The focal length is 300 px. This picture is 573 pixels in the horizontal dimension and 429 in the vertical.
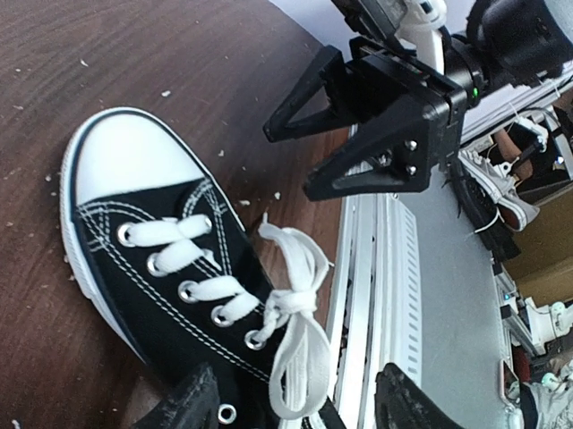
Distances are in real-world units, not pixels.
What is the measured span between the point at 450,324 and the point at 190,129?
1.190ft

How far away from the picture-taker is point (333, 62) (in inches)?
7.18

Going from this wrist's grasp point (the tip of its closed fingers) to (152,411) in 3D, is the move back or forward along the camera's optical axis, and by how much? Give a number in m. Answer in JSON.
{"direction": "back", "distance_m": 0.033}

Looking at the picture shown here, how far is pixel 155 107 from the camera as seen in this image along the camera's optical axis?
0.186m

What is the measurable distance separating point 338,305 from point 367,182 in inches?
4.05

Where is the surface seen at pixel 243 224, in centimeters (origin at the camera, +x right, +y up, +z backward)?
(-3.4, -0.1, -19.8)

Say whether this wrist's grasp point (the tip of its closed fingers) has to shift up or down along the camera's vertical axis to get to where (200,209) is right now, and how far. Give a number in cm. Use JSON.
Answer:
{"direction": "up", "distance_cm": 6.0}

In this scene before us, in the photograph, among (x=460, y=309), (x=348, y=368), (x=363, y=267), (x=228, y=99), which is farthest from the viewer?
(x=460, y=309)

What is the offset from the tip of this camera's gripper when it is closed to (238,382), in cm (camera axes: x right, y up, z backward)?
(-2.5, -1.3, -2.0)

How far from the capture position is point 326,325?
0.208m

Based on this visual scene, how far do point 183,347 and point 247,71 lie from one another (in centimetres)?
26.7

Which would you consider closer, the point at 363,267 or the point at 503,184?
the point at 363,267

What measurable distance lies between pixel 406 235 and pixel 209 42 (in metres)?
0.308

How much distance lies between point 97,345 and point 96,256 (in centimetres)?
4.5

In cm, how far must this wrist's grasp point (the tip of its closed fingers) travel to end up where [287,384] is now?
2.2

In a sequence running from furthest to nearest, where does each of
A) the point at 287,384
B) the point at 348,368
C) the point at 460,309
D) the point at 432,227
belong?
1. the point at 432,227
2. the point at 460,309
3. the point at 348,368
4. the point at 287,384

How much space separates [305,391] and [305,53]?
43.4 cm

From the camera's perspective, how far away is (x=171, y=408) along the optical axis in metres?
0.063

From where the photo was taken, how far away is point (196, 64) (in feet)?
0.764

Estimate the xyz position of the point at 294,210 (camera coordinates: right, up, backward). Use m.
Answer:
(0.000, 0.010, -0.236)

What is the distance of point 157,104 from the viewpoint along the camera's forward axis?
188 millimetres

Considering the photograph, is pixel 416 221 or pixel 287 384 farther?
pixel 416 221

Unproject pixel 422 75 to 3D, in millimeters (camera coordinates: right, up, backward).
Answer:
(72, 84, -146)

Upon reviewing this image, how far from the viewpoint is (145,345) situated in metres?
0.102

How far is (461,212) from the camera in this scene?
0.582 metres

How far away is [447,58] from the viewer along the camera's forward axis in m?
0.161

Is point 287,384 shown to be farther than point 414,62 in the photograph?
No
